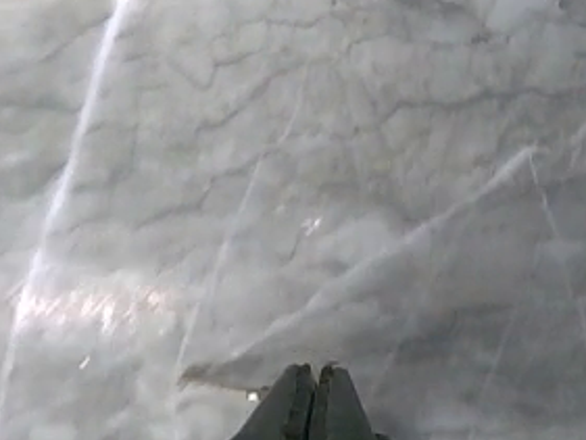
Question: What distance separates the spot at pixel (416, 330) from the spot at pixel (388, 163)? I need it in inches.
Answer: Approximately 1.4 in

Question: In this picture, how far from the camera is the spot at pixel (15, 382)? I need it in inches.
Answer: Approximately 7.0 in

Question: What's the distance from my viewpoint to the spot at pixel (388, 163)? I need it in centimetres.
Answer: Approximately 16.4 cm

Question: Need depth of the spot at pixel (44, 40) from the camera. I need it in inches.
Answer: Approximately 6.3 in

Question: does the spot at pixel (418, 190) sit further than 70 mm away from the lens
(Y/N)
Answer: Y

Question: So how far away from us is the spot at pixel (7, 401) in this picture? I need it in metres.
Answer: Approximately 0.178 m

